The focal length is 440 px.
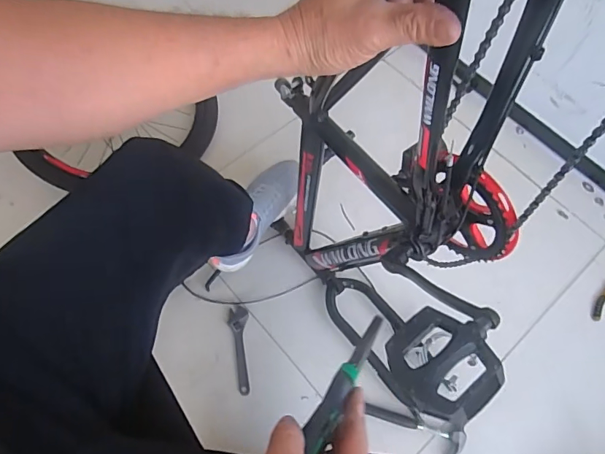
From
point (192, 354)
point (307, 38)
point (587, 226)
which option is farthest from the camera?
point (587, 226)

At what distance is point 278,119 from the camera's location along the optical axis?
1222mm

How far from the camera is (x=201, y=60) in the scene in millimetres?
313

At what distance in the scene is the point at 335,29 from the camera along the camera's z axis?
32.1 cm

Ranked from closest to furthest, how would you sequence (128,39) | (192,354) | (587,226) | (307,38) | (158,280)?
(128,39)
(307,38)
(158,280)
(192,354)
(587,226)

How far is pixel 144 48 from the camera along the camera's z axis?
0.943 feet

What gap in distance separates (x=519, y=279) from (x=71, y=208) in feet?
3.254

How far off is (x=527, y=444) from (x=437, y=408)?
74.9cm

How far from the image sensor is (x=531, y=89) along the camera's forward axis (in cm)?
115.0

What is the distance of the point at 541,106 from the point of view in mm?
1166

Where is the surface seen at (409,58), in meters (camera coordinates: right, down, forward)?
(0.312, -0.496, 1.313)

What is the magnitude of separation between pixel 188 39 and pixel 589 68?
1.075 metres

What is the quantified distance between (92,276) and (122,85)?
278 mm

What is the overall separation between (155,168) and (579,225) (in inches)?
41.79

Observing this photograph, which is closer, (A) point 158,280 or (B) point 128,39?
(B) point 128,39

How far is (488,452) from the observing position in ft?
3.036

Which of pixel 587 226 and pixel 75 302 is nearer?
pixel 75 302

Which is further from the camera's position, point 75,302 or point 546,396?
point 546,396

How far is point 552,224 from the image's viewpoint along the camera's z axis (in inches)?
44.17

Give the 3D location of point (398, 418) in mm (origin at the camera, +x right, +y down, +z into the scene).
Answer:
(201, 401, 934)

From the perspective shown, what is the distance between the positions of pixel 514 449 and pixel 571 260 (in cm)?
46.8

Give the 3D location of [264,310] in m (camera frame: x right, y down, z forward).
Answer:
(-0.088, 0.193, 1.019)

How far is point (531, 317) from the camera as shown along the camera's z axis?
3.443 ft
